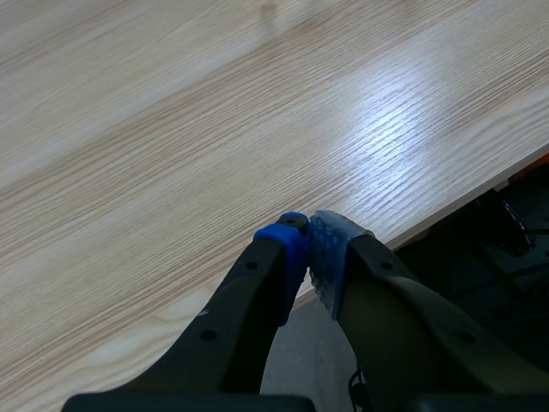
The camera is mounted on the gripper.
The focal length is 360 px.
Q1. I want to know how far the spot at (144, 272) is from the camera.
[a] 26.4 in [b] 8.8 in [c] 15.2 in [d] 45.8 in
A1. [b]

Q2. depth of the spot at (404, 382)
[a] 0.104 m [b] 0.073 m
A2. [b]

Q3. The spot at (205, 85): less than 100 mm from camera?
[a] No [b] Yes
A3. [a]

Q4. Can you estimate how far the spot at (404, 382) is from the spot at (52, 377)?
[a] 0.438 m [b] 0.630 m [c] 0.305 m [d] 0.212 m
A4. [d]

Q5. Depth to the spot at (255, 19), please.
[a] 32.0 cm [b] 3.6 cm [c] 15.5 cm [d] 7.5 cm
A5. [a]

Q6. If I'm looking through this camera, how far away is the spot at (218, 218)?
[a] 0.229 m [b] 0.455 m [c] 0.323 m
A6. [a]

